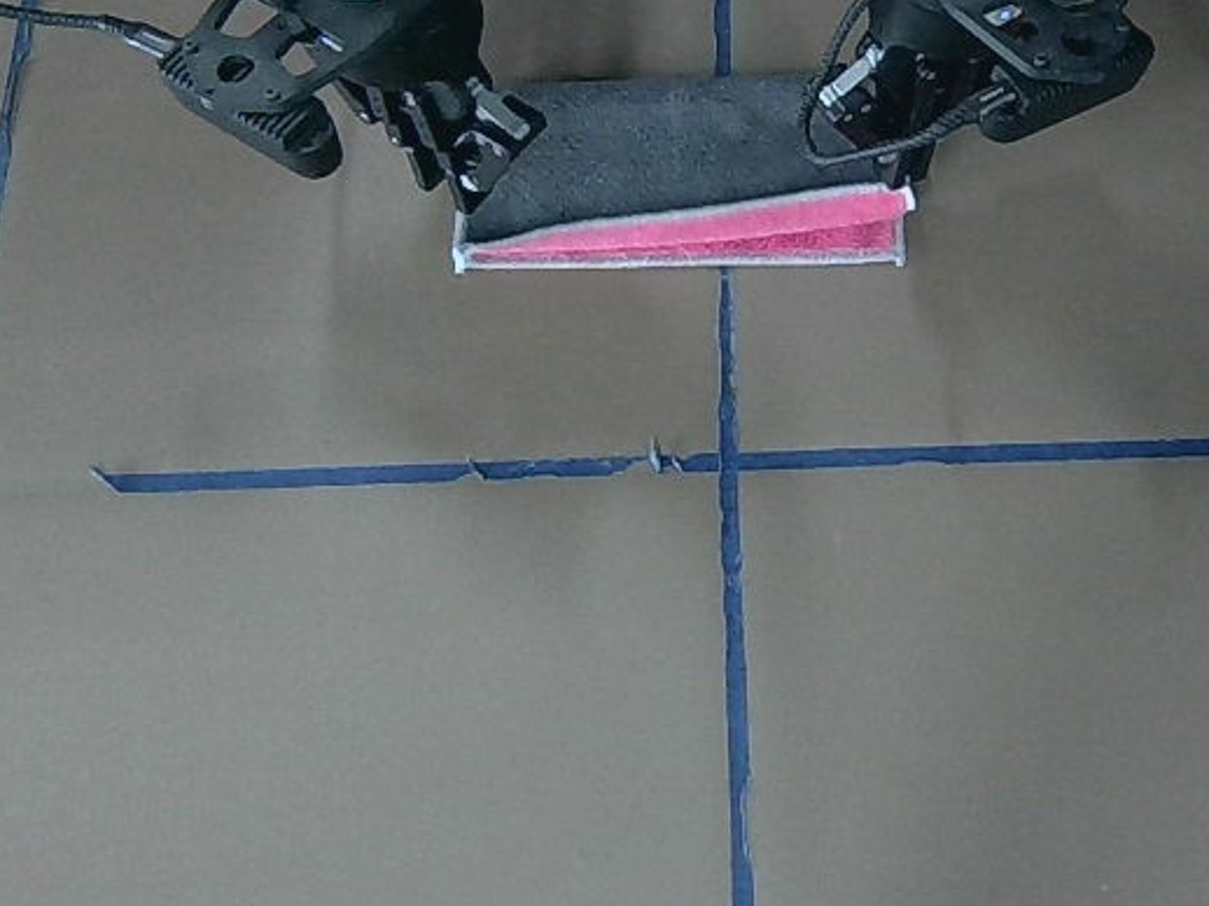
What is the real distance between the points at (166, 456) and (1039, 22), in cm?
49.2
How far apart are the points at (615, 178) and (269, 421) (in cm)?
22.1
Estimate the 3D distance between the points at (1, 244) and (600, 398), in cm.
33.5
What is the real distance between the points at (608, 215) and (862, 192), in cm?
13.8
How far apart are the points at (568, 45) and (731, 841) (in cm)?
44.8
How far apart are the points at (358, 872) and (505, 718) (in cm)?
9.3
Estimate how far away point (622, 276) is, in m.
0.873
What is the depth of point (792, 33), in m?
0.940
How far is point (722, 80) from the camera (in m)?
0.911
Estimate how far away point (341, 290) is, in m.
0.865
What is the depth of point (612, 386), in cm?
84.6
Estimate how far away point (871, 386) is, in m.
0.854
